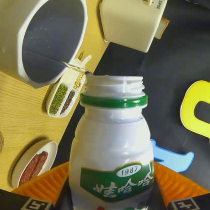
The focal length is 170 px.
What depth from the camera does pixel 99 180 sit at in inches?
3.28

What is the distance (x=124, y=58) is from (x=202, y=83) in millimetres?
387

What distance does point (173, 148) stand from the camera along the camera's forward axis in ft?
2.229

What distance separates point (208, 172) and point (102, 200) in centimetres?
85.0

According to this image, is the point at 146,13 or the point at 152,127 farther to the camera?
the point at 152,127

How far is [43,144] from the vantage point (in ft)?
1.141

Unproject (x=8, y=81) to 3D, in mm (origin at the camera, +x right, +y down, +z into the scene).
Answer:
(-137, -36, 206)

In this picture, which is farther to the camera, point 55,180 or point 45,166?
point 45,166

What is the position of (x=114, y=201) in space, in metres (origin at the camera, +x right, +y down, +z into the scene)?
(0.005, 0.067, 0.084)

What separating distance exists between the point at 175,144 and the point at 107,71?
48.0 centimetres

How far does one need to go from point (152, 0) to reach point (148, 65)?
1.320 feet

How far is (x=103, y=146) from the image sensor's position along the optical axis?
3.33 inches

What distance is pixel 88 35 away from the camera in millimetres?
385

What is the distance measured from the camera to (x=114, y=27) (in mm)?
402

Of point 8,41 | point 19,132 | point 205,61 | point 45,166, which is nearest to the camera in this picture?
point 8,41

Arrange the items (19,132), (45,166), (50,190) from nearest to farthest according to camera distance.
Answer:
(50,190), (19,132), (45,166)

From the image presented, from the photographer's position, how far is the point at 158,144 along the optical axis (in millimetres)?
687

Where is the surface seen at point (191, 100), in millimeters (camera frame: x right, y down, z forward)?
(383, -21, 669)

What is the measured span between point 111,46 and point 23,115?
562mm

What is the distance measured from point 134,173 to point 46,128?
0.349 meters

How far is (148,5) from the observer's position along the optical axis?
30.8cm

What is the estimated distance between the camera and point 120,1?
12.45 inches

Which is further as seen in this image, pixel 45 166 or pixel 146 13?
pixel 45 166
